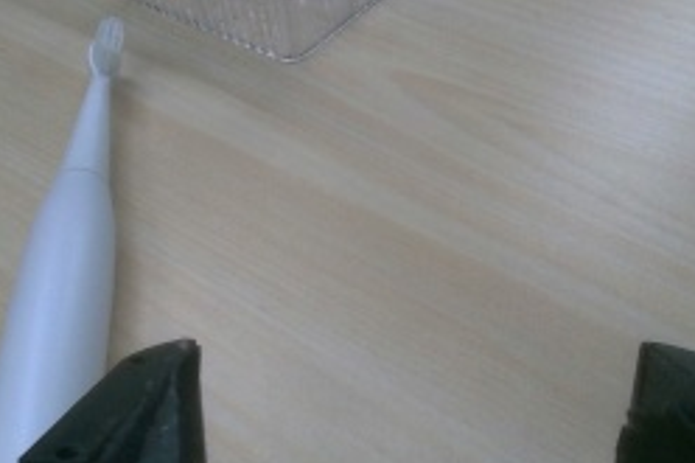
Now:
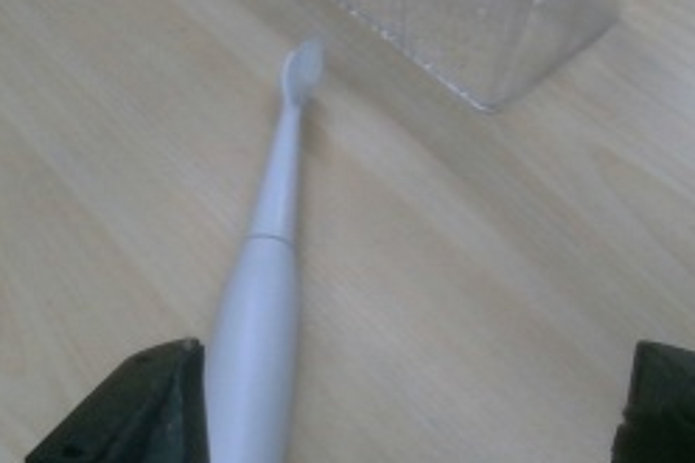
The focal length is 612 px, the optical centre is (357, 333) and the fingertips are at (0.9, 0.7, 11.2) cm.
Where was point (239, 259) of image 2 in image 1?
[50, 195]
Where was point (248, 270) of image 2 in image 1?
[56, 200]
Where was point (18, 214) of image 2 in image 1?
out of view
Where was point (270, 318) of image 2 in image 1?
[80, 232]
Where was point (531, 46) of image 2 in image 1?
[322, 6]
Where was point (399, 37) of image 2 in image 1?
[206, 24]
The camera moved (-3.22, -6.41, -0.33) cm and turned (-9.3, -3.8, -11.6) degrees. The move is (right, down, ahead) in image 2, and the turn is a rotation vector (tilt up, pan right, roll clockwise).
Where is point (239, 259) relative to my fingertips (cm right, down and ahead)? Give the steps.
Same point in image 1: (50, 195)
Lens distortion: small
Corrected for the turn = (50, 195) rotated by (9.3, 3.8, 11.6) degrees = (127, 34)
Parallax in y = 34 - 259 = -225 px
Pixels from centre = 34 - 333 = -299 px
Depth = (focal length × move down - pixels from centre × move ahead) / parallax = (612 × (-6.41) - (-299) × (-0.33)) / (-225) = (-3922.92 - 98.67) / (-225) = -4021.59 / (-225) = 17.9 cm
Right of the camera = (x - centre x) × depth / focal length = (239 - 357) × 17.9 / 612 = -3.5 cm
Down from the camera = (y - centre y) × depth / focal length = (259 - 333) × 17.9 / 612 = -2.2 cm
From the fingertips = (right, down, depth) - fingertips = (-3.5, -2.2, 17.9) - (0.9, 0.7, 11.2) = (-4.4, -2.9, 6.7) cm
Between the fingers? no
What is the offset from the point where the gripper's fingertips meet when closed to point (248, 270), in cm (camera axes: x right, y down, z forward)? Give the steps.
Same point in image 1: (56, 200)
Lens distortion: small
Corrected for the turn = (56, 200) rotated by (9.3, 3.8, 11.6) degrees = (133, 41)
Parallax in y = 41 - 270 = -229 px
Pixels from centre = 41 - 333 = -292 px
Depth = (focal length × move down - pixels from centre × move ahead) / parallax = (612 × (-6.41) - (-292) × (-0.33)) / (-229) = (-3922.92 - 96.36) / (-229) = -4019.28 / (-229) = 17.6 cm
Right of the camera = (x - centre x) × depth / focal length = (248 - 357) × 17.6 / 612 = -3.1 cm
Down from the camera = (y - centre y) × depth / focal length = (270 - 333) × 17.6 / 612 = -1.8 cm
From the fingertips = (right, down, depth) - fingertips = (-3.1, -1.8, 17.6) - (0.9, 0.7, 11.2) = (-4.0, -2.5, 6.4) cm
Between the fingers? no
